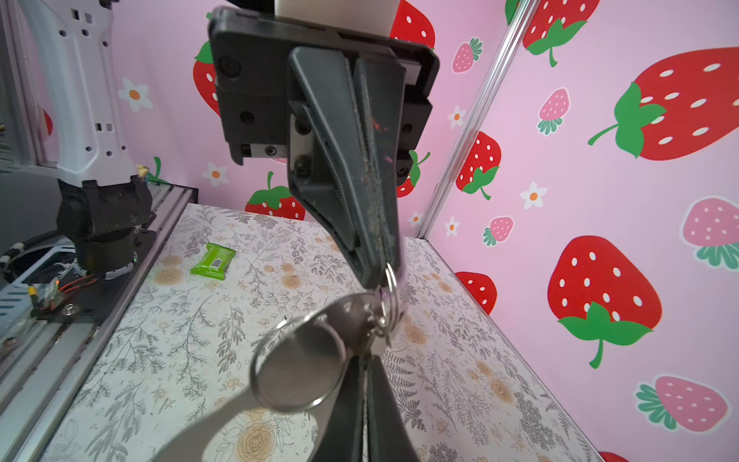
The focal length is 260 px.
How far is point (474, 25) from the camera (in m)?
0.697
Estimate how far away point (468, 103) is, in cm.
79.6
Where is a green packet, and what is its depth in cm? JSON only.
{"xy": [211, 266], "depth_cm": 46.3}
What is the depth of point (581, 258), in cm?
52.0
